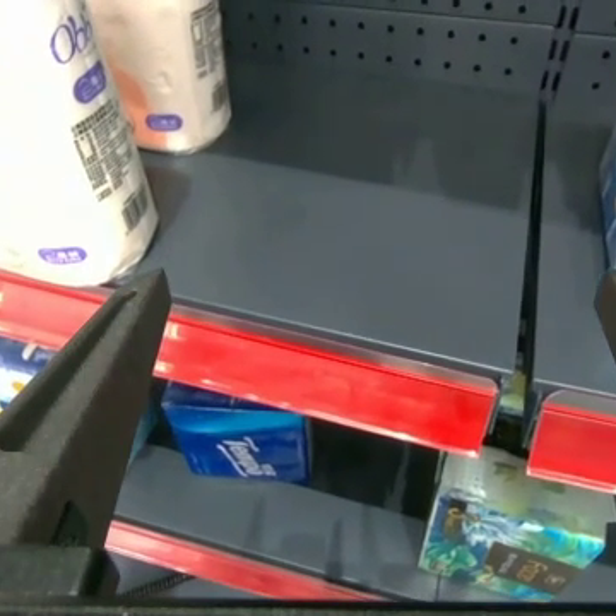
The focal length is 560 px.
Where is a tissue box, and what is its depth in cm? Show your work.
Location: (515, 531)
Opposite edges: (435, 501), (599, 553)
Size in pixels = sqrt((599 - 435)^2 + (553 - 501)^2) = 172 px
Physical size: about 13.7 cm
Depth = focal length * physical size / size in pixels = 560 * 13.7 / 172 = 44.6 cm
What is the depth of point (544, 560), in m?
0.490
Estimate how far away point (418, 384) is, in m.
0.276
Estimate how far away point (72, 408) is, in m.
0.086
